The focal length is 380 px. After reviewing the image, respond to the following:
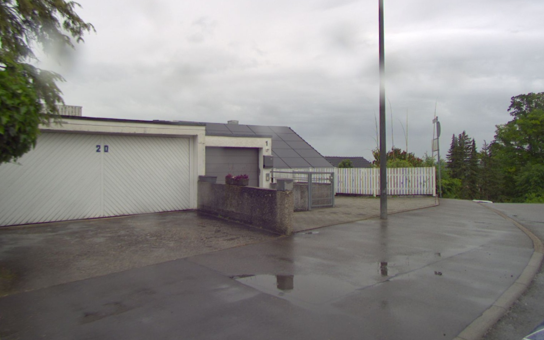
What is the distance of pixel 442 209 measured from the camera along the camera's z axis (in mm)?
10489

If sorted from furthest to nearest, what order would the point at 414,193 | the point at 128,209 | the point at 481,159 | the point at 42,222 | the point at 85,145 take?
1. the point at 481,159
2. the point at 414,193
3. the point at 128,209
4. the point at 85,145
5. the point at 42,222

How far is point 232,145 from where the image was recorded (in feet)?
40.0

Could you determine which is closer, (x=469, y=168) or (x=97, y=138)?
(x=97, y=138)

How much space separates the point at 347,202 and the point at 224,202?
491 centimetres

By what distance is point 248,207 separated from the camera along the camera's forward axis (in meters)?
8.57

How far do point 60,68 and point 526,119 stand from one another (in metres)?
89.8

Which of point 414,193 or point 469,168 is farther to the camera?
point 469,168

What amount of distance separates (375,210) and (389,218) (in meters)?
1.28

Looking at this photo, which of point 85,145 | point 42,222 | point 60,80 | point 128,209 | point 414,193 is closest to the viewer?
point 60,80

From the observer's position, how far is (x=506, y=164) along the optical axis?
8344 cm

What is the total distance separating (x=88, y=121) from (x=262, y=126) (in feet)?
55.2

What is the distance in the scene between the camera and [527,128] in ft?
265

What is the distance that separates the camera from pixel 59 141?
8.23m

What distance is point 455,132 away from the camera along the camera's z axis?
7688cm

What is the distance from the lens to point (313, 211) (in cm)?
1111

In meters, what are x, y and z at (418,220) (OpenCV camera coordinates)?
(3.22, 1.07, 8.94)

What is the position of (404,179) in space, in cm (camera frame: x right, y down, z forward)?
(515, 35, 1560)

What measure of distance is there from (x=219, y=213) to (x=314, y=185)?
444cm

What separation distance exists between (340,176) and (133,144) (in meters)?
9.08

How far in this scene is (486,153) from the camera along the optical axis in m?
73.9

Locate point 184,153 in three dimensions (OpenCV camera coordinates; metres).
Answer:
(-2.47, -0.43, 10.52)

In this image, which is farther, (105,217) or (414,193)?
(414,193)
